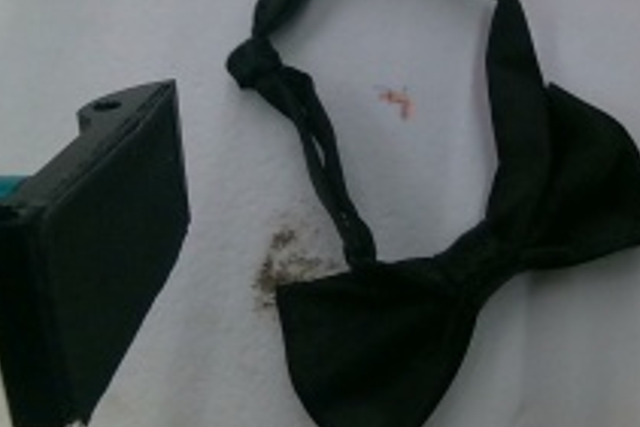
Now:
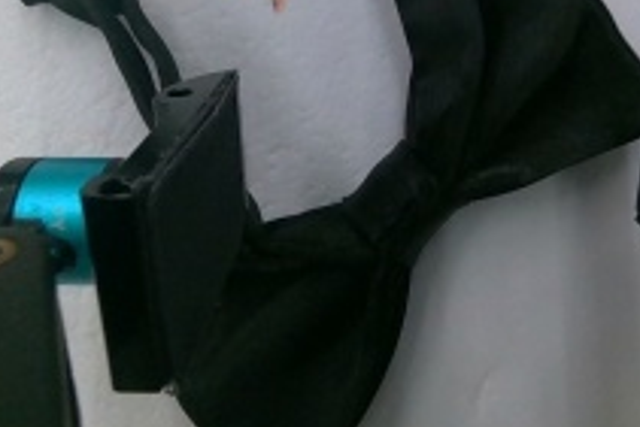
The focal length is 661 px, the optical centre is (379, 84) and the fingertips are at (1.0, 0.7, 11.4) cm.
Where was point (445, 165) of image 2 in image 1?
[514, 238]
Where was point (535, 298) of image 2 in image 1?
[567, 358]
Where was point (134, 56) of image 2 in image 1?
[307, 136]
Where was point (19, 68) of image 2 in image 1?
[216, 130]
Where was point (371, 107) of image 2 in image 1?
[462, 195]
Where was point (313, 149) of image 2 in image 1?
[416, 219]
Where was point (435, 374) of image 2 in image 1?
[483, 404]
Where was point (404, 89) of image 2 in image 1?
[489, 185]
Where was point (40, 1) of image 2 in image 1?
[249, 87]
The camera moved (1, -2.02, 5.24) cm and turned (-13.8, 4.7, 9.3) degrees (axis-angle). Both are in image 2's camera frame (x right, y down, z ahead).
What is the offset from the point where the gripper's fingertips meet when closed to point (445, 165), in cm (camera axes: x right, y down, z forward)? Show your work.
Same point in image 1: (514, 238)
Lens distortion: small
Corrected for the turn = (514, 238) rotated by (13.8, -4.7, -9.3) degrees = (465, 57)
Disparity in y = 57 - 165 = -108 px
Pixels from centre = 57 - 84 = -27 px
Depth = (focal length · move down - pixels from centre · move ahead) / disparity = (661 · (-2.02) - (-27) · 5.24) / (-108) = (-1335.22 - (-141.48)) / (-108) = -1193.74 / (-108) = 11.1 cm
Right of the camera = (x - centre x) · depth / focal length = (445 - 379) · 11.1 / 661 = 1.1 cm
Down from the camera = (y - centre y) · depth / focal length = (165 - 84) · 11.1 / 661 = 1.4 cm
Offset = (right, down, depth) - fingertips = (1.1, 1.4, 11.1) - (1.0, 0.7, 11.4) = (0.1, 0.7, -0.3) cm
If I closed now, would that point be between the fingertips? yes
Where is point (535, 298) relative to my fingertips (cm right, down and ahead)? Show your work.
Same point in image 1: (567, 358)
Lens distortion: small
Corrected for the turn = (567, 358) rotated by (13.8, -4.7, -9.3) degrees = (526, 156)
Disparity in y = 156 - 298 = -142 px
Pixels from centre = 156 - 84 = 72 px
Depth = (focal length · move down - pixels from centre · move ahead) / disparity = (661 · (-2.02) - 72 · 5.24) / (-142) = (-1335.22 - 377.28) / (-142) = -1712.5 / (-142) = 12.1 cm
Right of the camera = (x - centre x) · depth / focal length = (535 - 379) · 12.1 / 661 = 2.9 cm
Down from the camera = (y - centre y) · depth / focal length = (298 - 84) · 12.1 / 661 = 3.9 cm
Offset = (right, down, depth) - fingertips = (2.9, 3.9, 12.1) - (1.0, 0.7, 11.4) = (1.9, 3.2, 0.7) cm
If I closed now, would that point be between the fingertips? no
